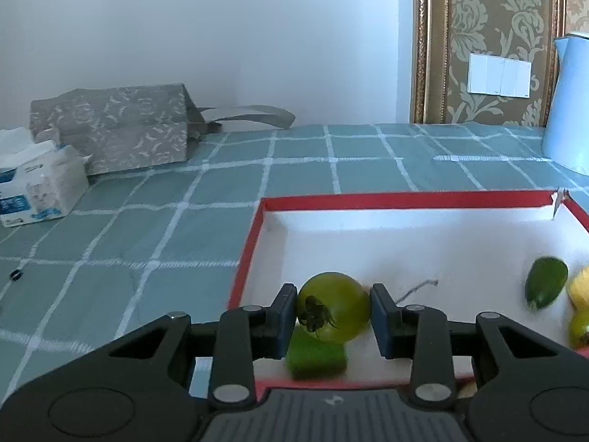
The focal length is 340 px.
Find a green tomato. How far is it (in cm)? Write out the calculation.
Pixel: (332, 309)
Edge pixels: (328, 342), (339, 273)
Size in the image = sqrt((339 - 328)^2 + (342 - 273)^2) = 70 px
True size: about 3.0 cm
Distance from the camera = focal length * true size / size in the image = 340 * 3.0 / 70 = 14.6 cm
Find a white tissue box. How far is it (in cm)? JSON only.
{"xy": [43, 188], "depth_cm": 31.7}
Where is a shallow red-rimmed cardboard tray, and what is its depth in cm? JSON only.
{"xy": [472, 243], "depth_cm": 30.0}
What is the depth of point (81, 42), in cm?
59.6
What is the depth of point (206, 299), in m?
0.248
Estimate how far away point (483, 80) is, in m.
0.680
